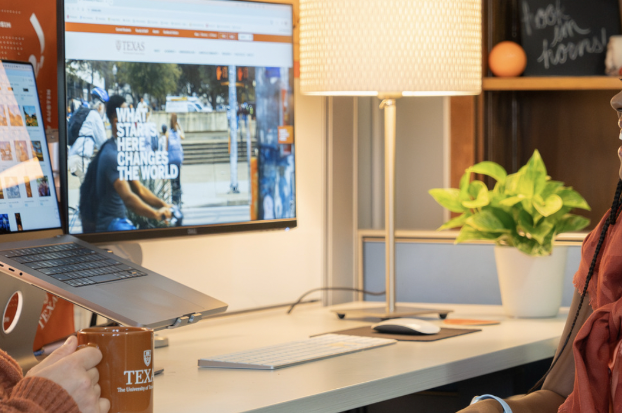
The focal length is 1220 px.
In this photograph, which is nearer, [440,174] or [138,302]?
[138,302]

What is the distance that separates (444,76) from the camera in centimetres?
237

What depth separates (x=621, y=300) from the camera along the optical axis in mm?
1611

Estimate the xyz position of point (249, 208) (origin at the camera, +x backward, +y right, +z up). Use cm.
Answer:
(-221, -11, 0)

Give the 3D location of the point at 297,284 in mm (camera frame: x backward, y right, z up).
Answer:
(-2665, -29, -170)

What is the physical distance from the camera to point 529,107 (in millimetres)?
3061

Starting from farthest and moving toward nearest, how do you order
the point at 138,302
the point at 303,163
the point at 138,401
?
the point at 303,163, the point at 138,302, the point at 138,401

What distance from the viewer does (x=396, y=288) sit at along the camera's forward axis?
2.77 m

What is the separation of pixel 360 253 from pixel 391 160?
1.47 feet

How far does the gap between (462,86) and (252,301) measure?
62 cm

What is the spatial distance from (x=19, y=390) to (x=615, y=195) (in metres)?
0.91

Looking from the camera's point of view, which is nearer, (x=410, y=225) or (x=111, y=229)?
(x=111, y=229)

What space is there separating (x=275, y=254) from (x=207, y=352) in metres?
0.69

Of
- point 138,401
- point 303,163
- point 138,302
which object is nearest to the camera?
point 138,401

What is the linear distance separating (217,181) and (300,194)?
55 cm

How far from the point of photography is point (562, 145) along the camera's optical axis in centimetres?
303

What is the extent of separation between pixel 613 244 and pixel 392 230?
799 millimetres

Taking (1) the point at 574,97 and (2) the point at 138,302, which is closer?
(2) the point at 138,302

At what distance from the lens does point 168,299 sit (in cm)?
176

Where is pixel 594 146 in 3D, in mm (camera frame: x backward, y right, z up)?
(-2996, 700, 149)

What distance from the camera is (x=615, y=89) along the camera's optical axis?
2.82 meters

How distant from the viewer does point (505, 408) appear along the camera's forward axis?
5.21ft

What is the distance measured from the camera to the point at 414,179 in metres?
2.88
